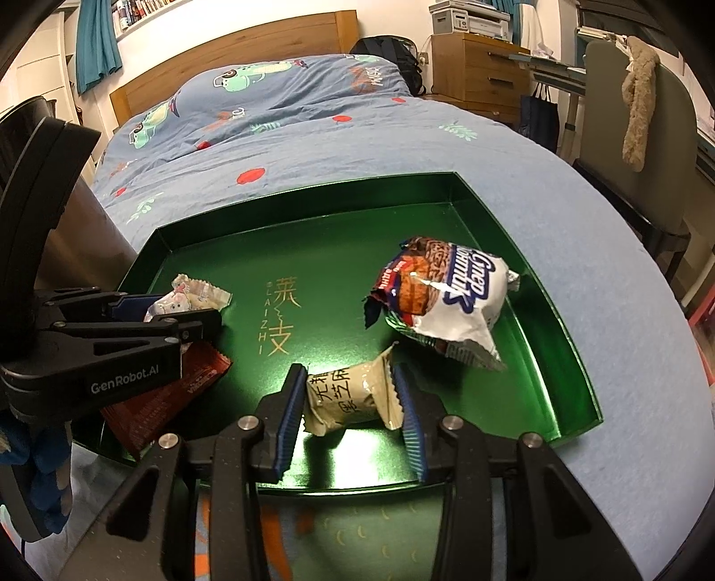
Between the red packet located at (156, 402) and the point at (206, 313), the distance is 2.5 inches.
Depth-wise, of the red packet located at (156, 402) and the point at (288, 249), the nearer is the red packet located at (156, 402).
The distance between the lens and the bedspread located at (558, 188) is 9.5 inches.
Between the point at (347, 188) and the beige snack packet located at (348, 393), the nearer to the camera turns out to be the beige snack packet located at (348, 393).
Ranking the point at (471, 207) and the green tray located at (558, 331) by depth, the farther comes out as the point at (471, 207).
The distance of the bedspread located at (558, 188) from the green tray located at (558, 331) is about 9.8 inches.
